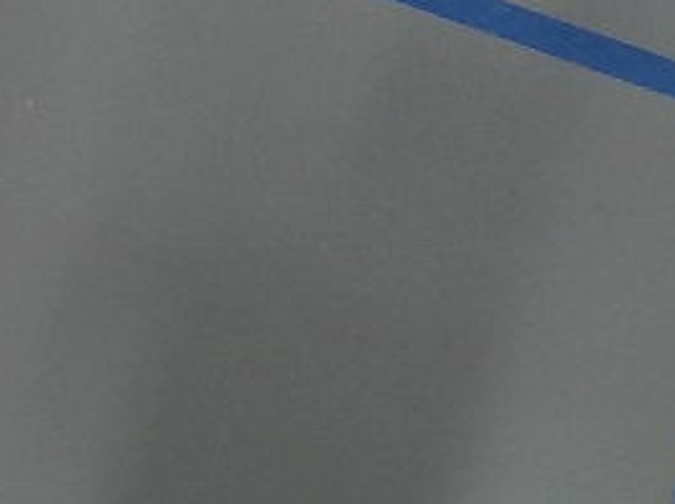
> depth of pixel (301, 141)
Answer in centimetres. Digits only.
32.7
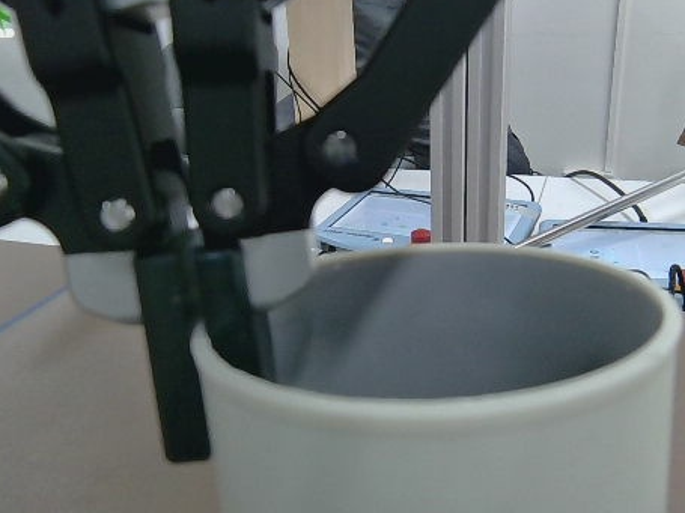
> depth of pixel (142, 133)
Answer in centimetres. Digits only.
11.8
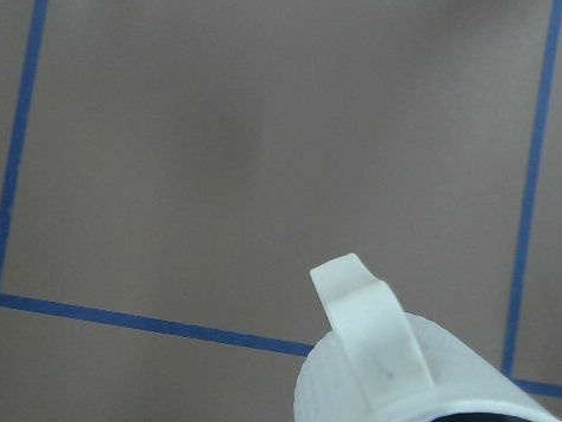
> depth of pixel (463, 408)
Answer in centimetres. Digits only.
14.9
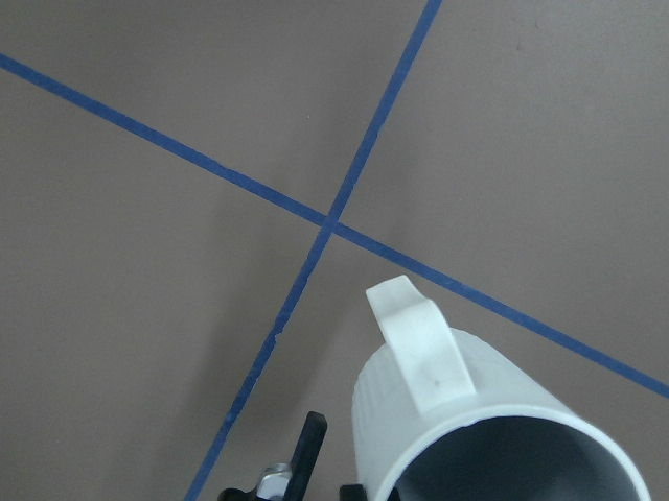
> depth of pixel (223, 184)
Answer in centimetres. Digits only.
38.7
